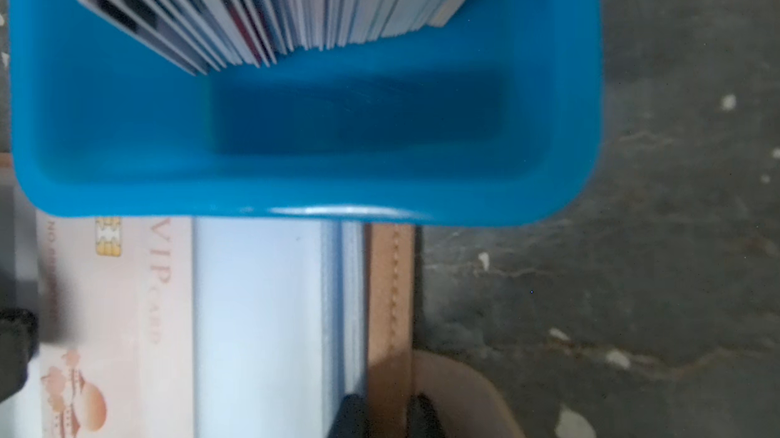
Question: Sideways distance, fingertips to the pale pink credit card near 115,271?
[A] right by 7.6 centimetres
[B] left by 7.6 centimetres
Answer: B

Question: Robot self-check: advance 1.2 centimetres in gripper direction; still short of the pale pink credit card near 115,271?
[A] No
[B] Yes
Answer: B

